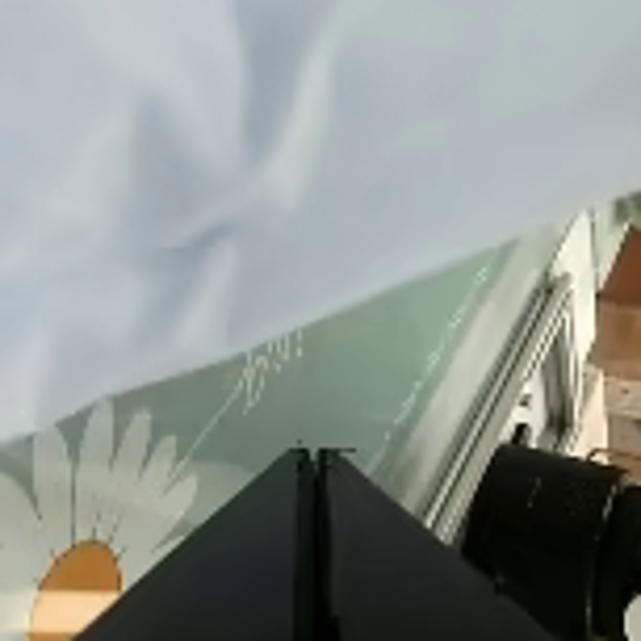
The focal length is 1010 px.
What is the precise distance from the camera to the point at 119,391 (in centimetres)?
30.7

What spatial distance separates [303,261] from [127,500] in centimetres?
11.3

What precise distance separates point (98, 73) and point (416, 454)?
29.2cm

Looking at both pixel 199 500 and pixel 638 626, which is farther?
pixel 638 626

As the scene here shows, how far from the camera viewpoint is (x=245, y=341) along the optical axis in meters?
0.36

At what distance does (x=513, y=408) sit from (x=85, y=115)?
366 mm

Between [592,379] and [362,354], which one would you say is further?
[592,379]

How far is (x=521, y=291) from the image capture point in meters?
0.62

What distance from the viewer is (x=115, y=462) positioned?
1.016 ft

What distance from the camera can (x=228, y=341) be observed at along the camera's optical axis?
0.35 meters

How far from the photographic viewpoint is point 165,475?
331 mm

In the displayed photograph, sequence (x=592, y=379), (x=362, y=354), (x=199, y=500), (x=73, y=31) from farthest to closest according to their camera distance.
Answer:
(x=592, y=379) > (x=362, y=354) > (x=199, y=500) > (x=73, y=31)

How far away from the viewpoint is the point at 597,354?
31.54 inches

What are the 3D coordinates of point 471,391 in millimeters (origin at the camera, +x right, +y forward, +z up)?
(85, 566, -40)

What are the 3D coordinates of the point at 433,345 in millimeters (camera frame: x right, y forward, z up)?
(58, 512, -13)

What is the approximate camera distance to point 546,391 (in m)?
0.68

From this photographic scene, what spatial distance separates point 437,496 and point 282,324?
0.19 m

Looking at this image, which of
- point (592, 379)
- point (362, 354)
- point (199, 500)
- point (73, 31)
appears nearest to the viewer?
point (73, 31)

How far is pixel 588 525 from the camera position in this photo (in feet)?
1.67

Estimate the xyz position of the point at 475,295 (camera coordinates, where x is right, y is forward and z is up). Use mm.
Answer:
(85, 554, 14)

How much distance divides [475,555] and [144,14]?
0.35 m

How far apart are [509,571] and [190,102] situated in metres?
0.32

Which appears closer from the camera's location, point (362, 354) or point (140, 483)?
point (140, 483)
